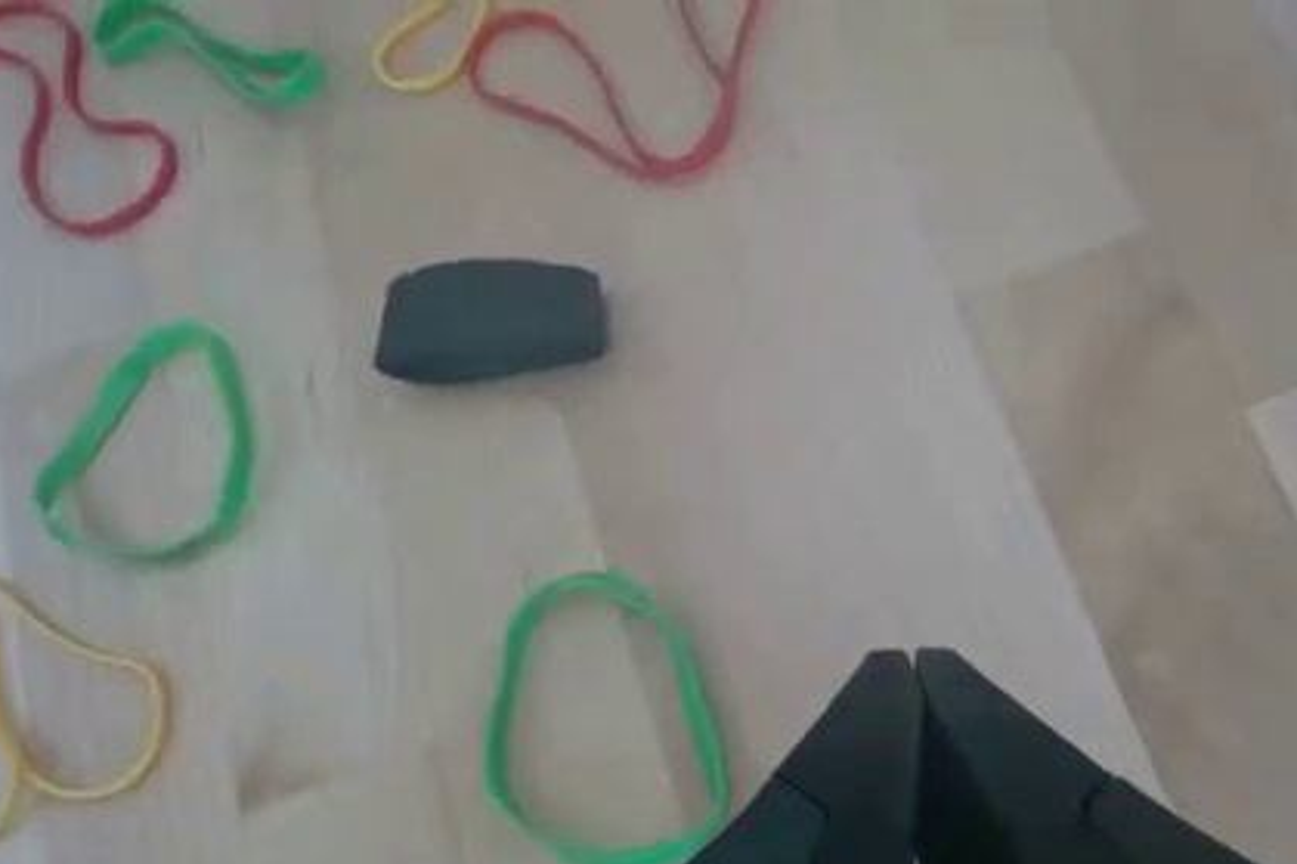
(1) In a left-right mirrored copy of the photo, which side of the small black block at [490, 320] is the red strip at [128, 128] on, left or right?
Solution: Right.
(2) Facing the camera, which way do I nudge the small black block at [490, 320] so it gets nearer the red strip at [128, 128], my left or right?
Solution: Right.
(3) Suppose you tipped the photo onto its side so its top edge faced right. Which of the red strip at [128, 128] or the small black block at [490, 320] would sit nearer the left edge?
Solution: The small black block.
